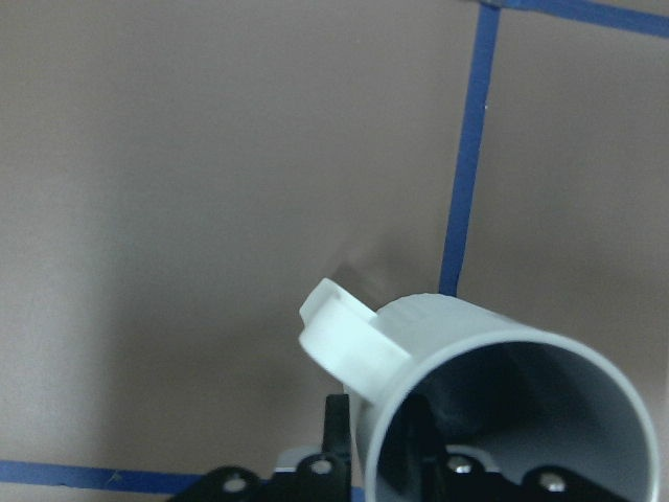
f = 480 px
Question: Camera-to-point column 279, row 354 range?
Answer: The depth is 221 mm.

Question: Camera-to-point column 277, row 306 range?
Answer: The depth is 219 mm.

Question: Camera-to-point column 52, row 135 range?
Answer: The depth is 207 mm.

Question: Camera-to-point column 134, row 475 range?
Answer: The depth is 217 mm.

